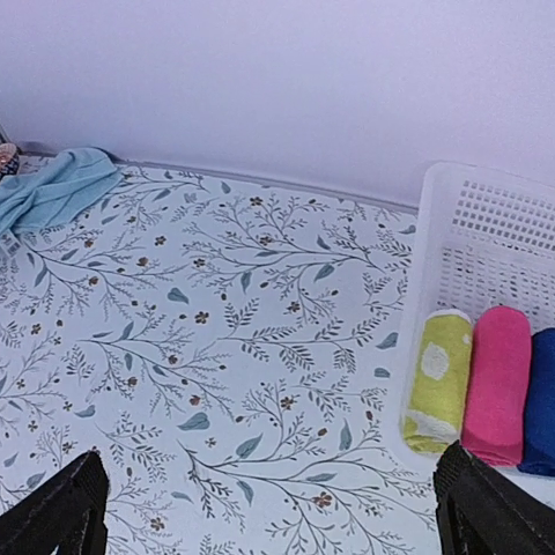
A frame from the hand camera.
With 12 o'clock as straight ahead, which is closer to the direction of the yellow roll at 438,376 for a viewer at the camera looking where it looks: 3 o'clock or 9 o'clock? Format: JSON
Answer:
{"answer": "3 o'clock"}
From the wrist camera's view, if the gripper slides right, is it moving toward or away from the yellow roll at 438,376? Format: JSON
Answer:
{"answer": "toward"}
